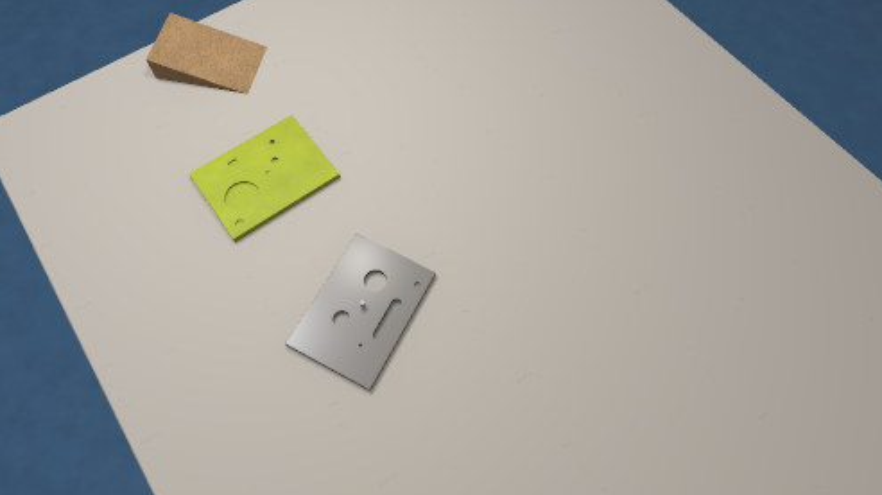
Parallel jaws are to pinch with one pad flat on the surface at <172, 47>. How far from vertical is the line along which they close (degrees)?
16
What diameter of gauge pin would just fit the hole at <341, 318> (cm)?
2
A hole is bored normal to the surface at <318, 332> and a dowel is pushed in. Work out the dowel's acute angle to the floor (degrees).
90
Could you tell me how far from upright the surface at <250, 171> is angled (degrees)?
89
